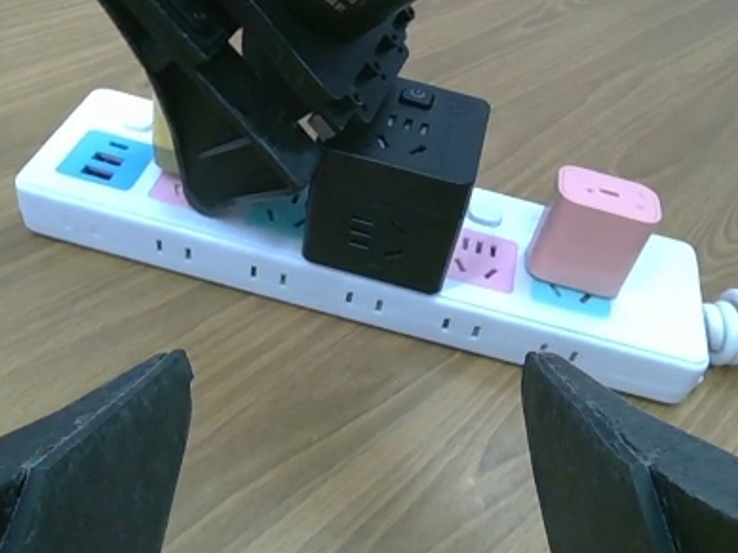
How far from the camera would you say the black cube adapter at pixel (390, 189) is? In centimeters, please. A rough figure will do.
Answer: 27 cm.
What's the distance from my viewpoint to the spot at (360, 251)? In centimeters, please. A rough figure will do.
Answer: 30 cm.
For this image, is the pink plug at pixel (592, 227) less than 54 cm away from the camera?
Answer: Yes.
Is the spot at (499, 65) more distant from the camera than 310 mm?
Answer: Yes.
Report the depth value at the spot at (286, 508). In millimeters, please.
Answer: 263 mm.
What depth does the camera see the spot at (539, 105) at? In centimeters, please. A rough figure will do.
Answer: 47 cm.
